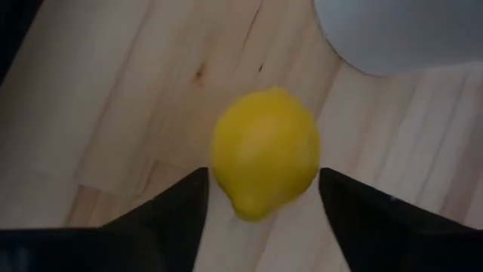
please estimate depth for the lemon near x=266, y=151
9.4 centimetres
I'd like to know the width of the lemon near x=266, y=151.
4.9 centimetres
